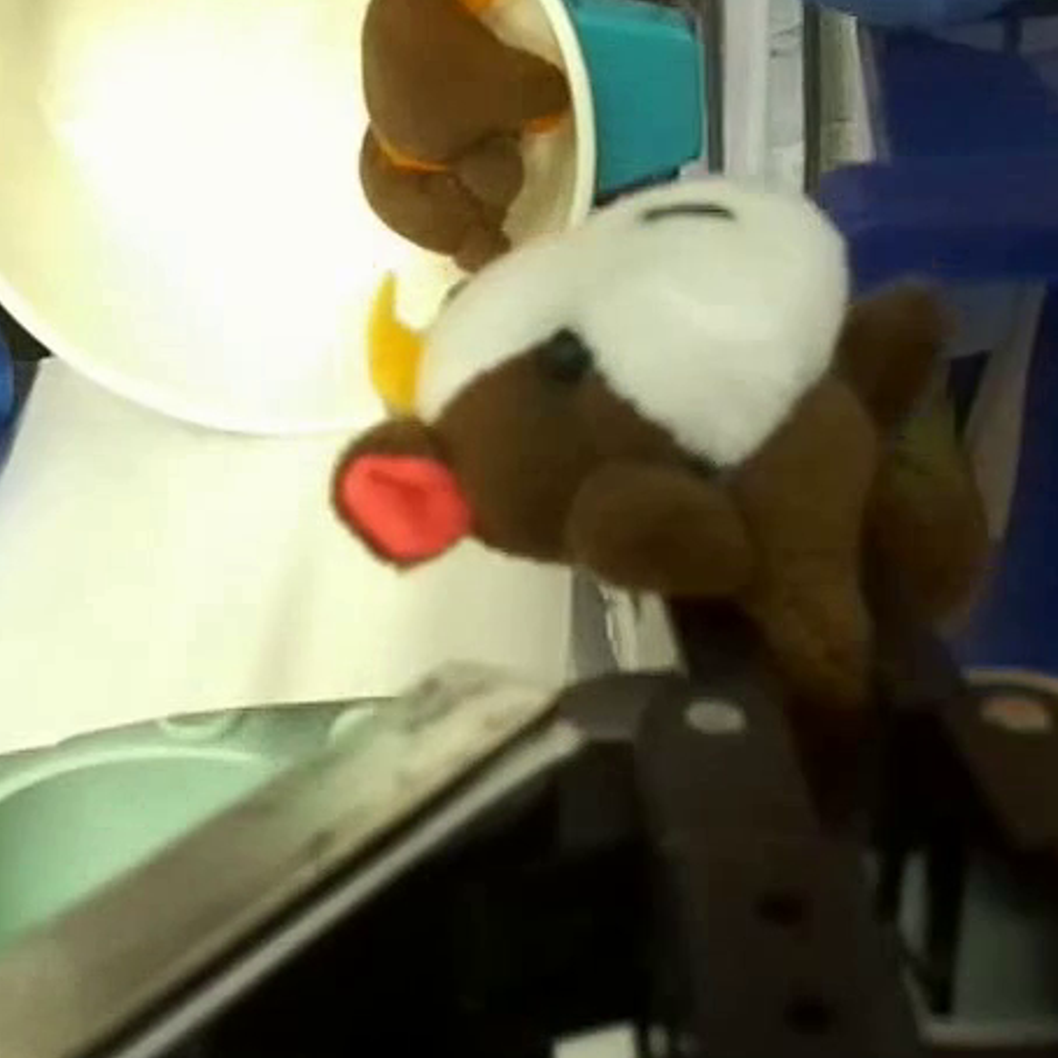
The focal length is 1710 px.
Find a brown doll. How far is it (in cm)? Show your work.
Pixel: (656, 399)
Endpoints: (434, 323), (983, 518)
Apparent size = sqrt((983 - 434)^2 + (518 - 323)^2) = 583 px
Physical size: about 6.0 cm
Distance = focal length * physical size / apparent size = 1710 * 6.0 / 583 = 17.6 cm
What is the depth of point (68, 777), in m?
0.305
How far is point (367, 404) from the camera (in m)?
0.355
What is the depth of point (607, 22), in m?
0.298
